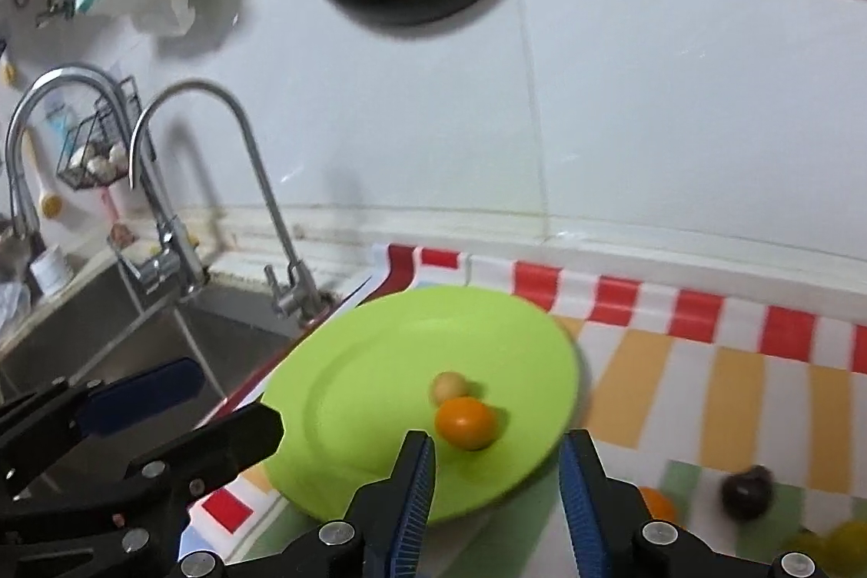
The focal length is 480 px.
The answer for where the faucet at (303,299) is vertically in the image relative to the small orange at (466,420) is up.
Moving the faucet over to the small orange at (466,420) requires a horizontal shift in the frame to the right.
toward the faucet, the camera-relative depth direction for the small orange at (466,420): farther
